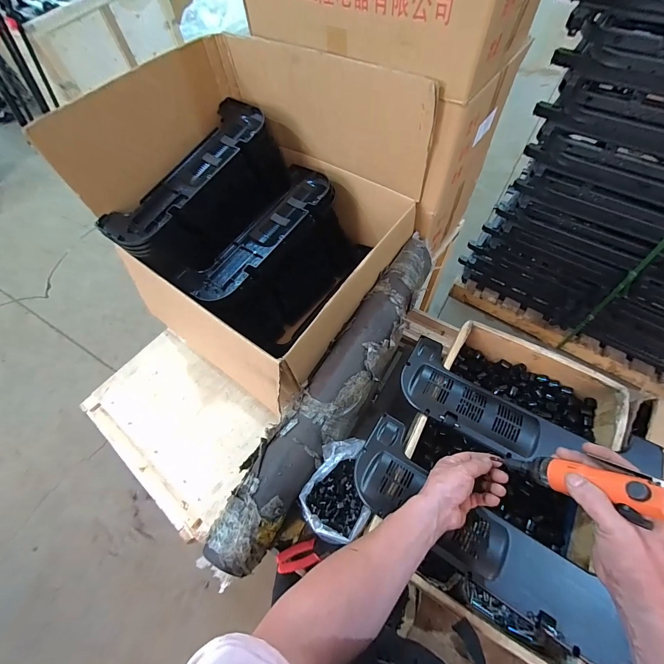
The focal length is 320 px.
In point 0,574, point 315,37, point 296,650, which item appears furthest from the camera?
point 0,574

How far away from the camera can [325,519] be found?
59.3 centimetres

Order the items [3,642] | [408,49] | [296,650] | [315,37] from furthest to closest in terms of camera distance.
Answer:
[3,642]
[315,37]
[408,49]
[296,650]

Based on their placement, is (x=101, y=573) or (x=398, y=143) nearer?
(x=398, y=143)

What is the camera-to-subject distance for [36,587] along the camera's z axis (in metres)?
1.27

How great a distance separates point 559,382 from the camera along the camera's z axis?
0.74 metres

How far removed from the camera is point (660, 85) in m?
0.80

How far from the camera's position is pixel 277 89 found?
787 mm

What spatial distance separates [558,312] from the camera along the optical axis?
4.941 ft

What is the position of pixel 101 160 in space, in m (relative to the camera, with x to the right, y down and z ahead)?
(-0.500, -0.371, 0.691)

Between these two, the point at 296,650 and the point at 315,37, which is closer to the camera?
the point at 296,650

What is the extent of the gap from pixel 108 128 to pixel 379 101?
579 millimetres

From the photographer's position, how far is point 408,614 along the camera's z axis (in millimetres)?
621

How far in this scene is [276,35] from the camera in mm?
695

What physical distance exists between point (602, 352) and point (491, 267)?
0.65m

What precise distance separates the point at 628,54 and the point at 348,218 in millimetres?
802

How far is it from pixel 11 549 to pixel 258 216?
180.5 centimetres

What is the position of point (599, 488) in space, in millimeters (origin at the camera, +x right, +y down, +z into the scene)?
(309, 181, 368)

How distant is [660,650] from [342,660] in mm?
312

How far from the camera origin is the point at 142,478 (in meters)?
0.82

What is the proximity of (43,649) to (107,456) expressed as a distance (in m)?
0.67

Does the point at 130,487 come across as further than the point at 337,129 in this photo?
Yes

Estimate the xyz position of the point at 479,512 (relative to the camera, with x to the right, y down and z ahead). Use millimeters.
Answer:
(261, 319, 564)
